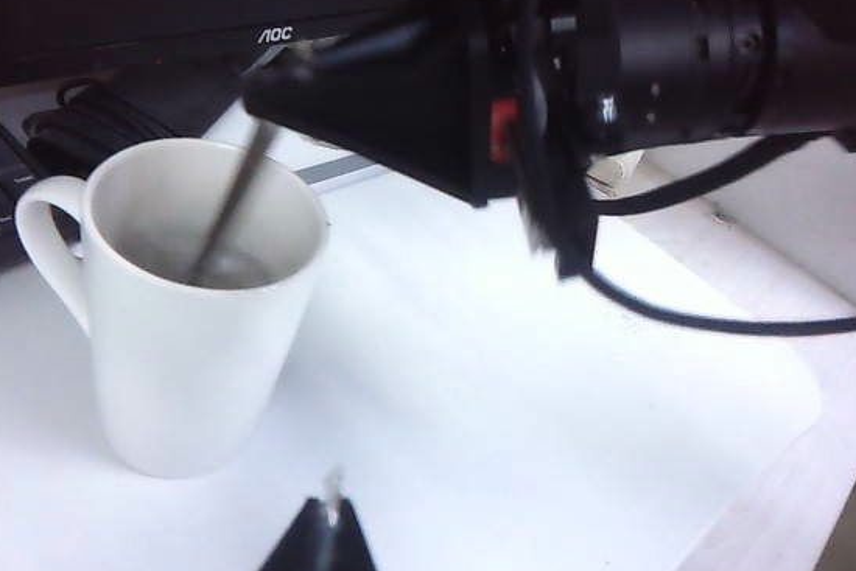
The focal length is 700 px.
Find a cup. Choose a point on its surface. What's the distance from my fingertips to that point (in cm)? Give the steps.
Where the fingertips would meet: pixel (331, 522), depth ≈ 9.5 cm
Cup: pixel (187, 316), depth ≈ 22.5 cm
Forward = object depth − fingertip depth = 22.5 − 9.5 = 13.0 cm
Right of the fingertips ≈ -5.9 cm
Down from the fingertips ≈ -1.3 cm
Distance = √(forward² + right² + down²) = √(13.0² + (-5.9)² + (-1.3)²) = 14.3 cm
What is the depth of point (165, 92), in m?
0.45
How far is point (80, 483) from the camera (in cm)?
28.7
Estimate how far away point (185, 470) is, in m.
0.30
